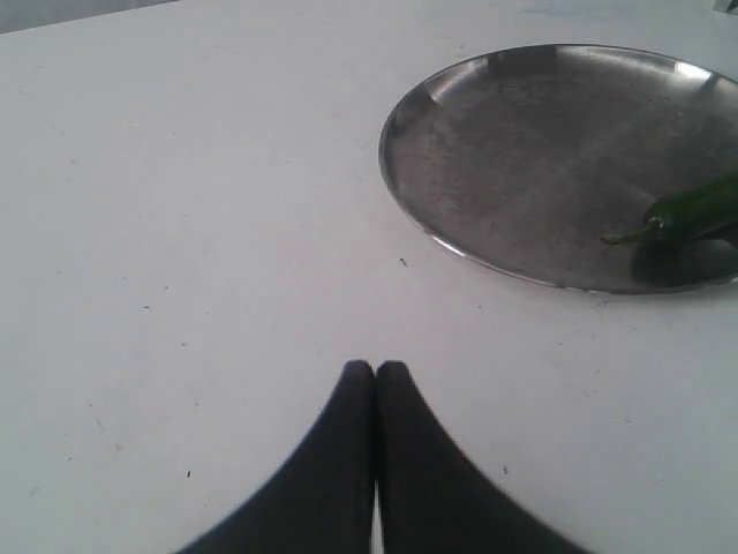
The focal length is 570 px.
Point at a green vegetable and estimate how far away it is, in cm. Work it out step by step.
Position in the image: (680, 218)
Endpoints: (665, 196), (681, 241)
Apparent span = sqrt((681 - 665)**2 + (241 - 196)**2) = 48 px
Actual span ~ 2.6 cm
Depth = focal length * actual span / apparent span = 570 * 2.6 / 48 = 30.9 cm
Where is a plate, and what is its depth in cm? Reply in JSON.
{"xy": [526, 152], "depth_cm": 36.7}
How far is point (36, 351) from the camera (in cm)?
27.8
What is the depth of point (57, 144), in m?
0.426
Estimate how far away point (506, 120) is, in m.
0.394
